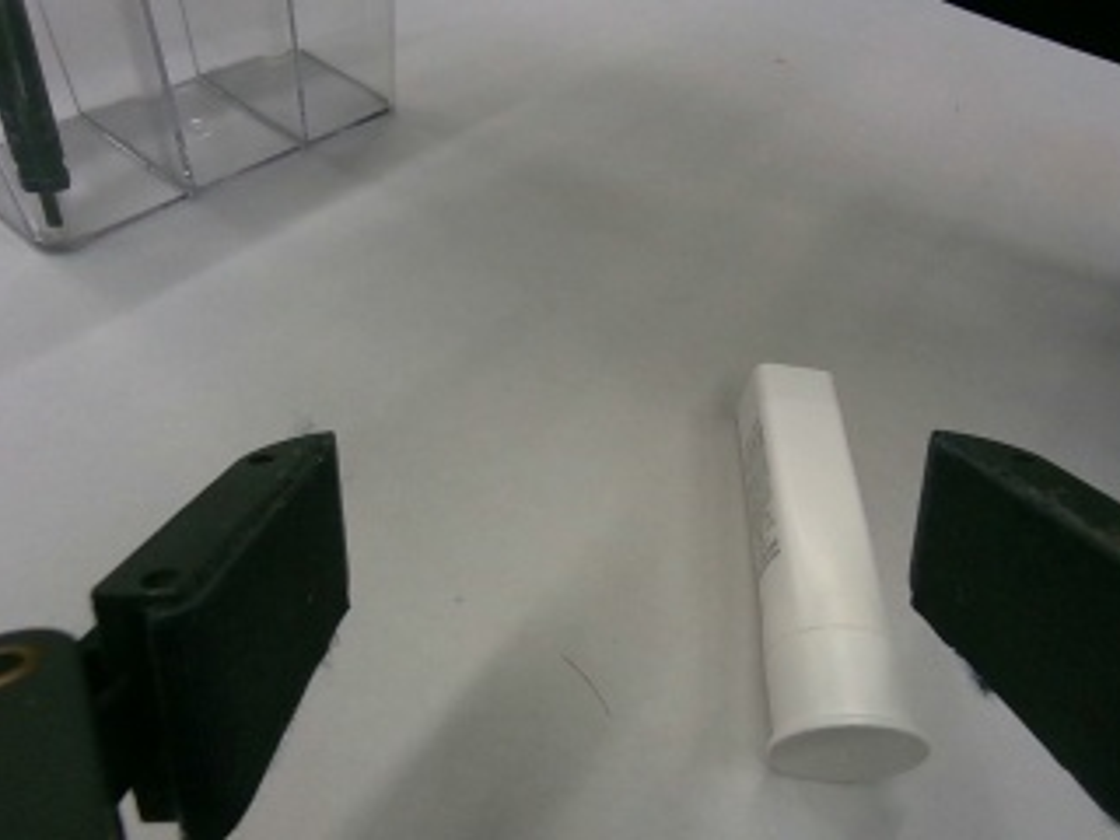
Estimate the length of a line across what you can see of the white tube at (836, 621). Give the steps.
Physical size ≈ 9.0 cm
Endpoints: (814, 368), (851, 782)
Apparent size = √((851 − 814)² + (782 − 368)²) = 416 px
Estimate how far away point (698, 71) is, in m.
0.327
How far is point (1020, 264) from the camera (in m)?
0.265
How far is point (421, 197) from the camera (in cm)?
23.9
